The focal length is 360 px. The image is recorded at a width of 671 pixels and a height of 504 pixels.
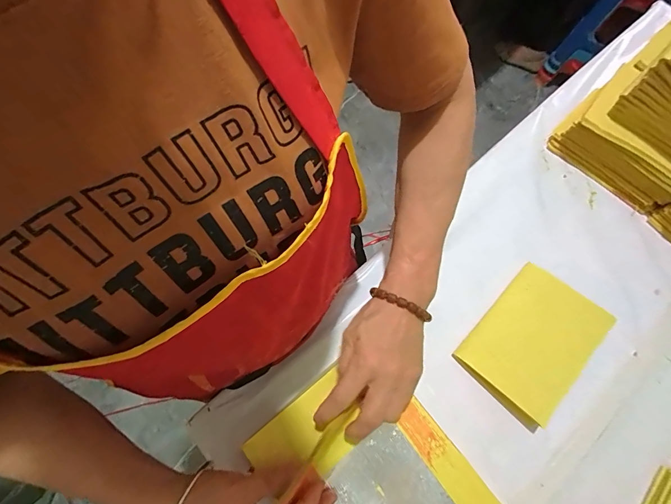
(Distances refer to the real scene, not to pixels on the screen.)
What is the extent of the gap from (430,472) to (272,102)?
33.9 cm

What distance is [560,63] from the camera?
162.2 centimetres

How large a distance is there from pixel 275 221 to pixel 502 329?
13.66 inches

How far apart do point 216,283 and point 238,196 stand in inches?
2.05

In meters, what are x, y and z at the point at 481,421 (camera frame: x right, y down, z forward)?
(0.168, 0.195, 0.411)

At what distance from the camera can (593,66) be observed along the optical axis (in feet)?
1.968

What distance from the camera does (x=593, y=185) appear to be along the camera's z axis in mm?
508

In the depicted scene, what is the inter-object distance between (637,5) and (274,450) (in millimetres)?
1765

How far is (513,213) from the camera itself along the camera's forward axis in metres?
0.497

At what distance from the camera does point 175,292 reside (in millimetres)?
183

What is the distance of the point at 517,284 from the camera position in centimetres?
44.7

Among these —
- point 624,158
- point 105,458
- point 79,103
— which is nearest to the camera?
point 79,103

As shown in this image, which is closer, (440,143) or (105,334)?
(105,334)

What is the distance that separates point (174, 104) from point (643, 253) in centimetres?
58.4

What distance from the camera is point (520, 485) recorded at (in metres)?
0.389

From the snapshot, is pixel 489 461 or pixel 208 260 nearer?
pixel 208 260

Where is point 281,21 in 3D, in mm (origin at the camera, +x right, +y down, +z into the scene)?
(-24, -101, 156)

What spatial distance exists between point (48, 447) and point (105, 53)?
0.969 feet

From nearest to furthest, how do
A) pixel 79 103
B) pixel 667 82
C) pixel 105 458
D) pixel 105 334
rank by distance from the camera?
pixel 79 103, pixel 105 334, pixel 105 458, pixel 667 82

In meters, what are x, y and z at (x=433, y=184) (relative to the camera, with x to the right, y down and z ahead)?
(0.086, -0.059, 0.311)

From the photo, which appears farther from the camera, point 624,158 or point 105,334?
point 624,158

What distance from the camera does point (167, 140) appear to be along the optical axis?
5.84 inches

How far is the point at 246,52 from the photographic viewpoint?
0.150 metres
